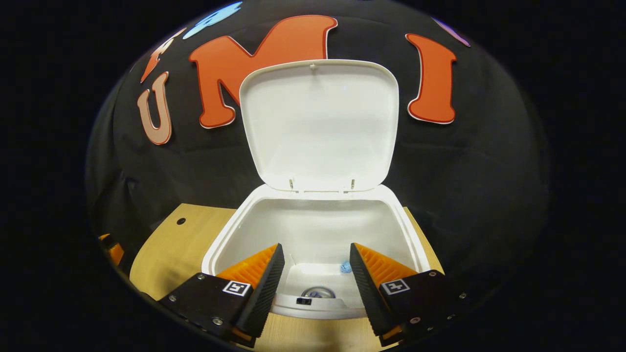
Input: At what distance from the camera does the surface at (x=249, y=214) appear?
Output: 187 mm
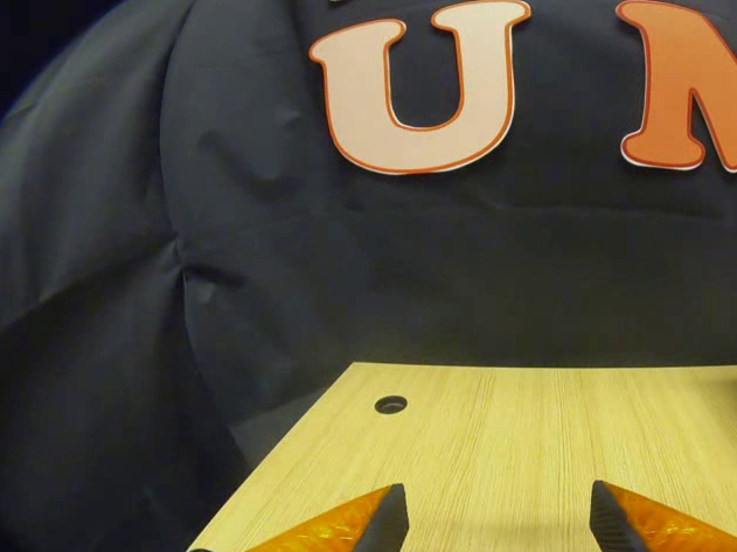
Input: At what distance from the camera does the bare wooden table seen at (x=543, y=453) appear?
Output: 378 mm
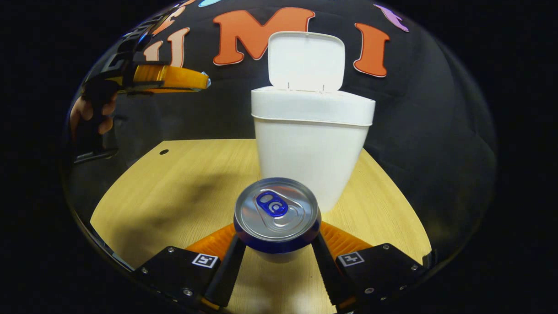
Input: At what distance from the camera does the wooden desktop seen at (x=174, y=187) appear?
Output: 392 mm
